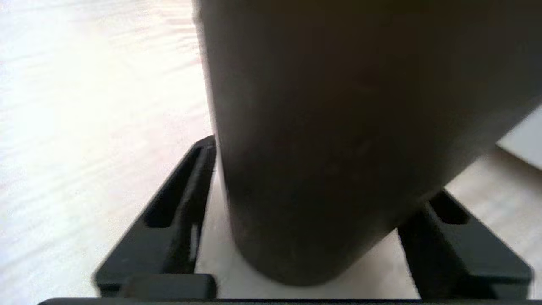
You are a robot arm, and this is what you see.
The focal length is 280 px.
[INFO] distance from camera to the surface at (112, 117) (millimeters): 168
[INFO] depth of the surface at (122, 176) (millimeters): 140
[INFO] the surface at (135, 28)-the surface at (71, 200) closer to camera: surface at (71, 200)
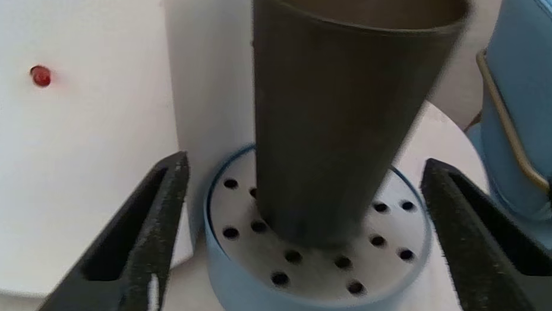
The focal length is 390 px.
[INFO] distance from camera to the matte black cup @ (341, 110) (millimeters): 134
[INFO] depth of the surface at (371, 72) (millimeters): 122
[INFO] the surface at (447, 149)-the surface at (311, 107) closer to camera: surface at (311, 107)
